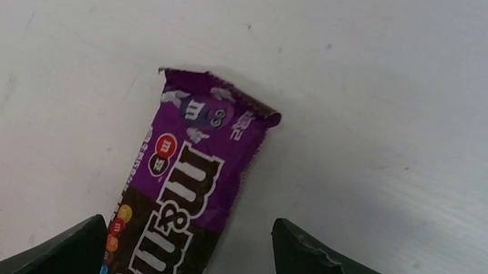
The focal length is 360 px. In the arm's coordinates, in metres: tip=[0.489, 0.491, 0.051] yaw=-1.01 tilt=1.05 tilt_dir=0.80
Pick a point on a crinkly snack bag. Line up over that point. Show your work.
Crinkly snack bag: pixel (204, 138)
Going straight down, the gripper lands at: (188, 227)
Error right in the image ≈ 0.008 m
Error up in the image ≈ 0.036 m
Image right, in the arm's axes = (cos(yaw), sin(yaw)) = (cos(-1.01), sin(-1.01)) = (0.532, -0.847)
Image up, in the arm's axes = (-sin(yaw), cos(yaw)) = (0.847, 0.532)
Move = error right × image right + error up × image up = 0.008 × (0.532, -0.847) + 0.036 × (0.847, 0.532) = (0.035, 0.012) m
Goal = tip + move = (0.489, 0.491) + (0.035, 0.012) = (0.524, 0.503) m
Length of the move = √(0.035² + 0.012²) = 0.037 m
Lined up before the move (within 0.02 m)? 0.037 ≥ 0.02, so no
